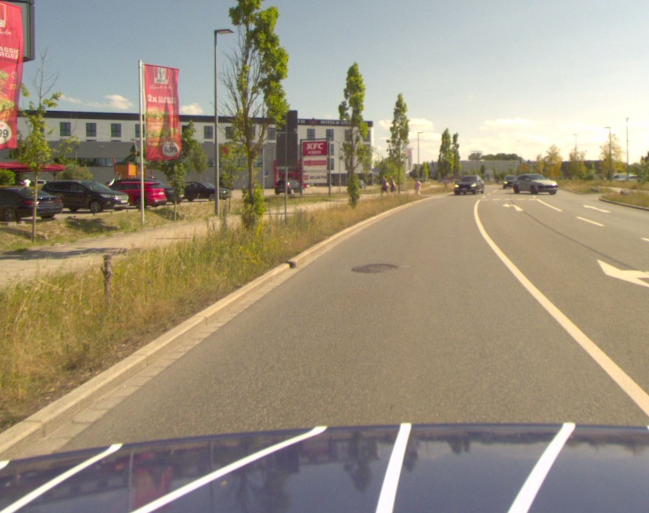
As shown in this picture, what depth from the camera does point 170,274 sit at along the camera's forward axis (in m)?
8.36

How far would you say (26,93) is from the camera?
53.0 ft

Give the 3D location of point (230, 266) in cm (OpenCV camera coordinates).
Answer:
(-160, 13, 931)

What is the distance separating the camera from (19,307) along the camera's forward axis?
21.6 feet

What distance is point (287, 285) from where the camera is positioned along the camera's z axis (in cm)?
800

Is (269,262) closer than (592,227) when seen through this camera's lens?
Yes

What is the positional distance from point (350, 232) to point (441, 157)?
129 feet

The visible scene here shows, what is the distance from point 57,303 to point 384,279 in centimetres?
437

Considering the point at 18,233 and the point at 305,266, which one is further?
the point at 18,233

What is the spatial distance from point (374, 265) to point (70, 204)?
22.8 metres

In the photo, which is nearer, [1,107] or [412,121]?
[1,107]

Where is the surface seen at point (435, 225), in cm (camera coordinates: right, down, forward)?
(379, -103, 1576)

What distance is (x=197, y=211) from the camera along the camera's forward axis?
3128 centimetres

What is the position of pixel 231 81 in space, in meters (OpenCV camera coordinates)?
(-1.95, -3.84, 10.59)

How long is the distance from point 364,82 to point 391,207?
6.17 m

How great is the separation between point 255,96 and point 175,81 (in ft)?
39.5

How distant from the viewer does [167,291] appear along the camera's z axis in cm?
777

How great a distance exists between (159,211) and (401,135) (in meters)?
15.2

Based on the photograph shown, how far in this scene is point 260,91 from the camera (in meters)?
11.1

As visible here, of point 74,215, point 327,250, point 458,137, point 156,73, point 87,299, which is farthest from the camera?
point 458,137

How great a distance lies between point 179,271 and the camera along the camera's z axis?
806 centimetres

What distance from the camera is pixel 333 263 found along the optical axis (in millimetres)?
9654

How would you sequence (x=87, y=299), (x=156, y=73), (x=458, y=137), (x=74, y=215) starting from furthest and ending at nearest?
(x=458, y=137)
(x=74, y=215)
(x=156, y=73)
(x=87, y=299)
